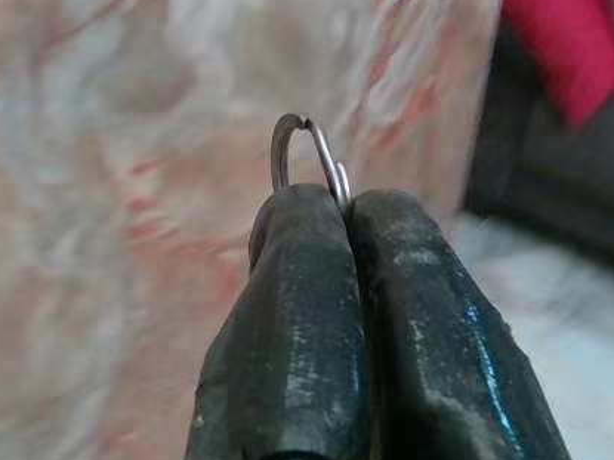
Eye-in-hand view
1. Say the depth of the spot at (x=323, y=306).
Its depth is about 6.3 centimeters.
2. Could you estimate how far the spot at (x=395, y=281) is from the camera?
6.9 centimeters from the camera.
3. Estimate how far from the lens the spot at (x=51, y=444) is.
I'd estimate 35.1 centimeters.
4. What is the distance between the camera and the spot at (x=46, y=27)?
Looks like 23.9 centimeters.
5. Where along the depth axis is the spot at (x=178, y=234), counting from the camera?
Close to 37.0 centimeters.
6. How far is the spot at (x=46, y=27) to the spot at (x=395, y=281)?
I'd say 22.6 centimeters.
